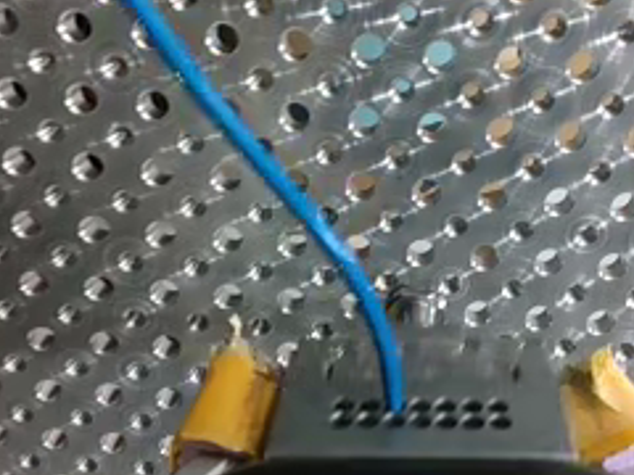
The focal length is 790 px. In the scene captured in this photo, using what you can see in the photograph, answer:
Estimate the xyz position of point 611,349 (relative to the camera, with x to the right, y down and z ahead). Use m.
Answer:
(0.097, 0.037, 0.252)

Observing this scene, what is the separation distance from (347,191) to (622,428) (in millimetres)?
145

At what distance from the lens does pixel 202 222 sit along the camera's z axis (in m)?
0.249

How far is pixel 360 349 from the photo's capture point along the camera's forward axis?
0.395 feet

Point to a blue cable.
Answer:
[231, 122]

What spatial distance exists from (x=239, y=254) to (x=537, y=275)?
0.094 metres

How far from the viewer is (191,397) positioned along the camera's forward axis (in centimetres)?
27.5

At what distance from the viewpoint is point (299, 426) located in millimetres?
103

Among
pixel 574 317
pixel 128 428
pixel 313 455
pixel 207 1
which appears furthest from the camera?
pixel 128 428

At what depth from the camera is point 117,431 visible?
28.4cm

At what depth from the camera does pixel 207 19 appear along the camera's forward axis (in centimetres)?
22.5

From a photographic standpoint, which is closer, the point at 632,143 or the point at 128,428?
the point at 632,143

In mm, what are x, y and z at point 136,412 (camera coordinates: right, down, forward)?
(-62, 60, 280)

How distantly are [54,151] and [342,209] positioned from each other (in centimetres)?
8.6

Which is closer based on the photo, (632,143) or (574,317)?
(632,143)

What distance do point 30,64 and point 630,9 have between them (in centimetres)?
16.7

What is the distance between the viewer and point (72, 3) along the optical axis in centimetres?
22.7

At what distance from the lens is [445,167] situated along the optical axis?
23.4cm
